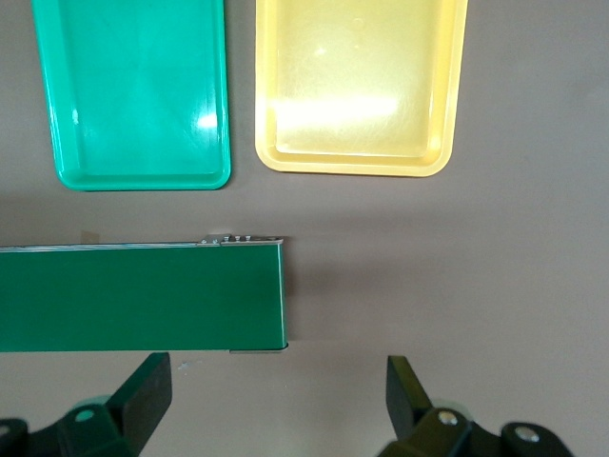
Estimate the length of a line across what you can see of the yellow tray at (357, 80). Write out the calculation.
Physical size ≈ 26.6 cm
Edges: (255, 88), (458, 88)
Size in the image = 458 - 255 = 203 px
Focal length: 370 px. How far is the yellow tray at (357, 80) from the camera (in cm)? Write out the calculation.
Distance from the camera = focal length · physical size / size in the image = 370 · 26.6 / 203 = 48.5 cm
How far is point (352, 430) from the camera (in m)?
0.61
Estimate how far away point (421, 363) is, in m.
0.58
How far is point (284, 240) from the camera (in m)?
0.55
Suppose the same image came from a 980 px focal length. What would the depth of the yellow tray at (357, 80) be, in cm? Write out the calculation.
Distance from the camera = focal length · physical size / size in the image = 980 · 26.6 / 203 = 128.4 cm
